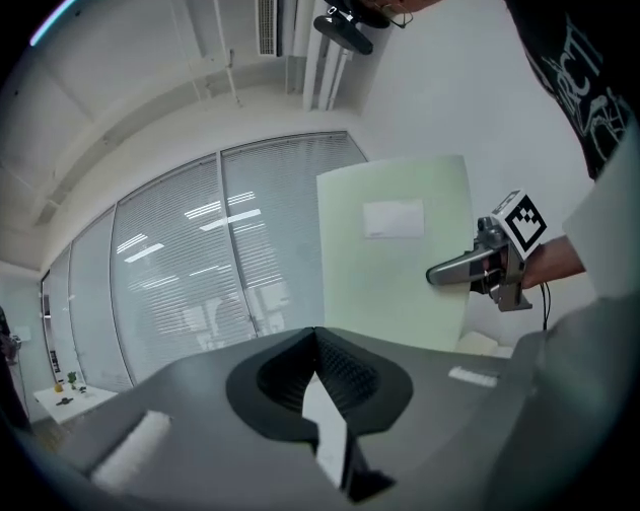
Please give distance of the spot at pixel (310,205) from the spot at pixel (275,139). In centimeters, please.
Straight line: 66.0 centimetres.

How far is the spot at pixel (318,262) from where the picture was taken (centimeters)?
Roughly 85.8 centimetres.

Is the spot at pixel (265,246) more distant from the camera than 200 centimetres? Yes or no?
No.

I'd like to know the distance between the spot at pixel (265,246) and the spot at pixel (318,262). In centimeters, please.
That's roughly 31.5 centimetres.

